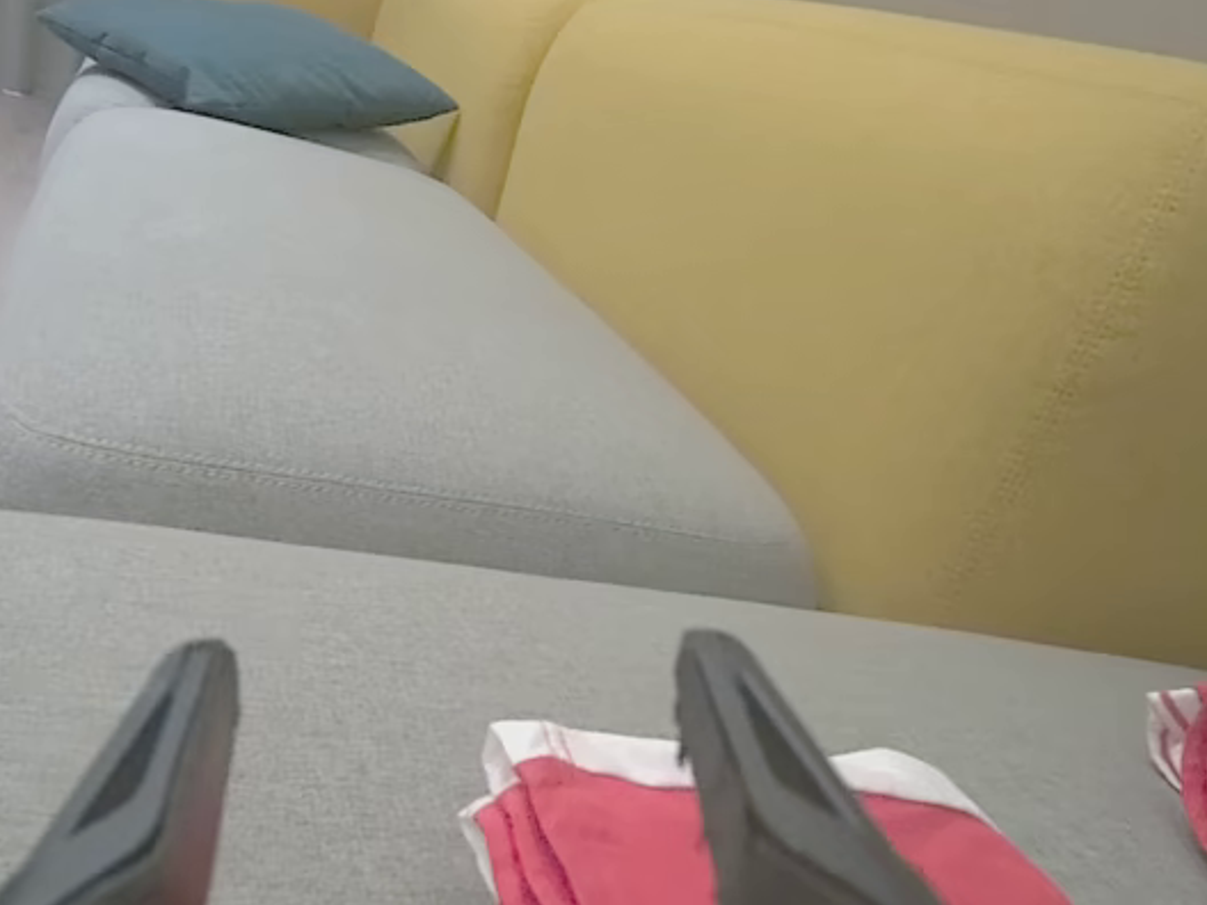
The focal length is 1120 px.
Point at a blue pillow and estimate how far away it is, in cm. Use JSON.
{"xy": [238, 60], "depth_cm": 157.6}
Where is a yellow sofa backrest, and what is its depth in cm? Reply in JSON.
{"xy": [1032, 277], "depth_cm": 67.0}
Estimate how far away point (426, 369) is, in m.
0.739
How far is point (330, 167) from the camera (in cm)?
134.3
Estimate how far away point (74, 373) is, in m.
0.634
